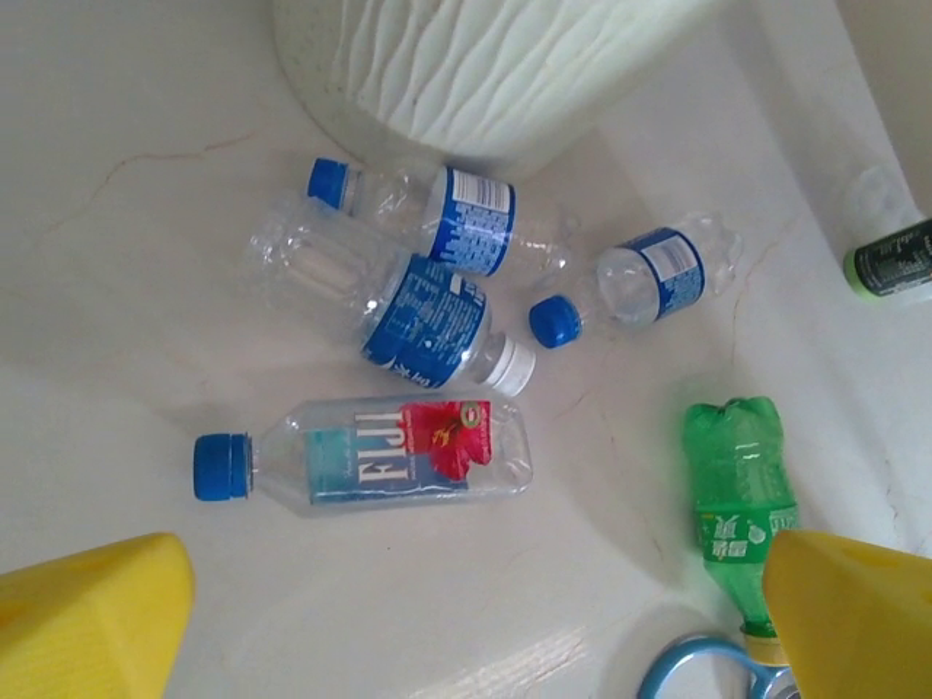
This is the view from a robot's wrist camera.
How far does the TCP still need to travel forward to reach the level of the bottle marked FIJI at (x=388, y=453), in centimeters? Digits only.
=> 15
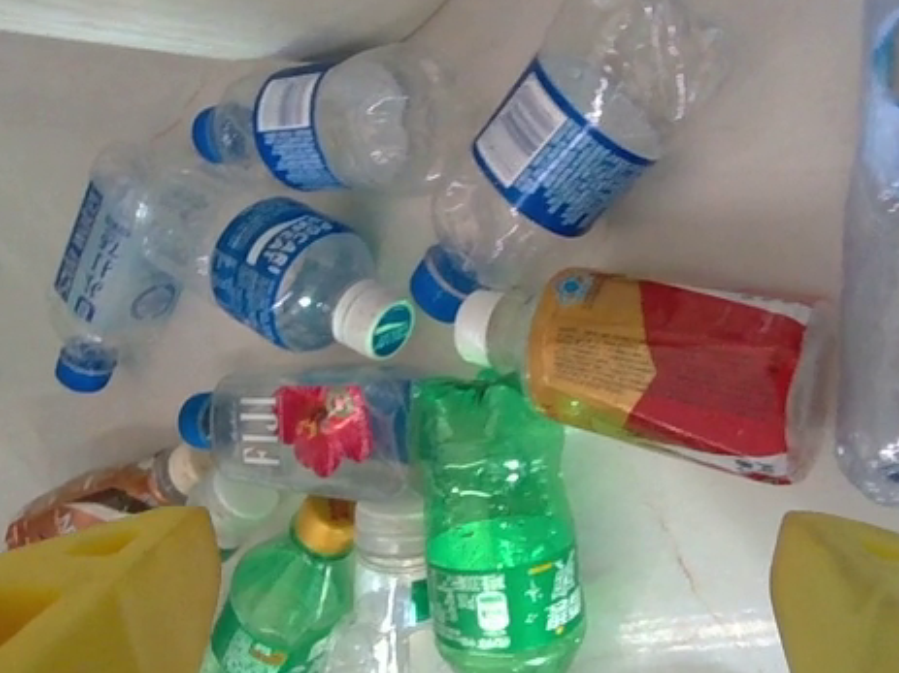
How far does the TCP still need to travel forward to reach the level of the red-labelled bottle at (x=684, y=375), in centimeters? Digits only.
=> 13
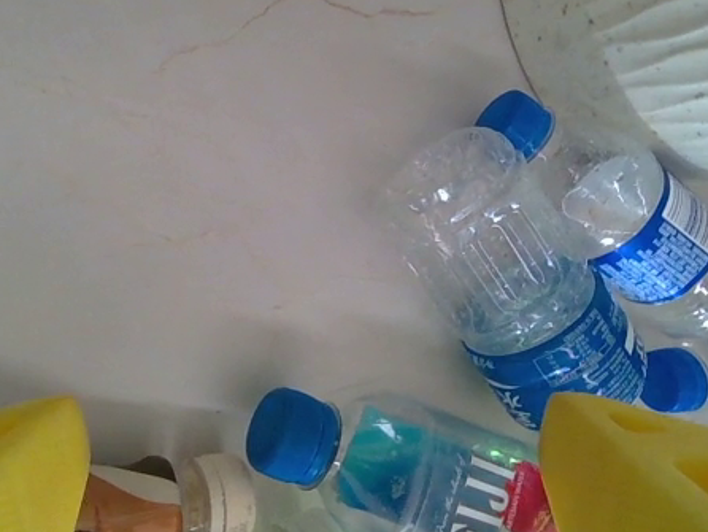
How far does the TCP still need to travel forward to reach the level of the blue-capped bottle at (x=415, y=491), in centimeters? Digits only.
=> 8
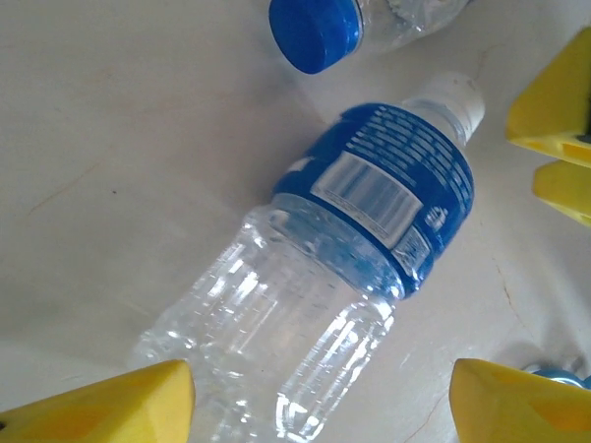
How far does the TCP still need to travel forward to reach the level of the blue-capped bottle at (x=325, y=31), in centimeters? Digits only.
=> 7
